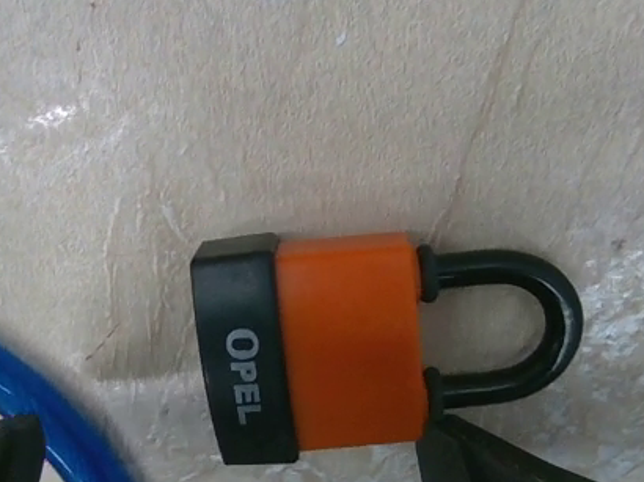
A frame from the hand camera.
Operator: Sanity check: how long is the orange padlock near x=318, y=382 really?
Robot: approximately 7.4 cm
Operator: In the real world, how wide is the orange padlock near x=318, y=382?
Robot: approximately 4.1 cm
Operator: Can you tell how far the orange padlock near x=318, y=382 is from the camera?
Robot: approximately 13.0 cm
